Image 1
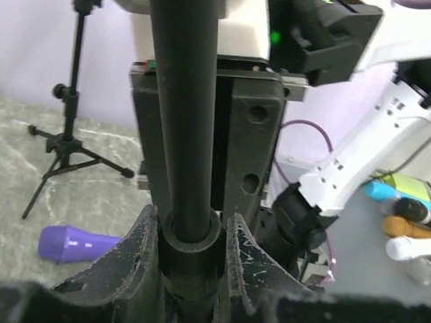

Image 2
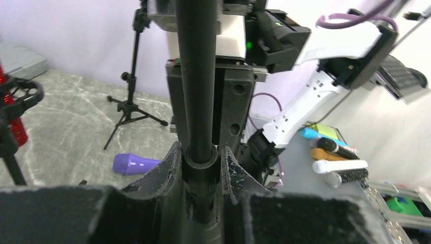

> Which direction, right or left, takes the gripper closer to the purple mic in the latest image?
Left
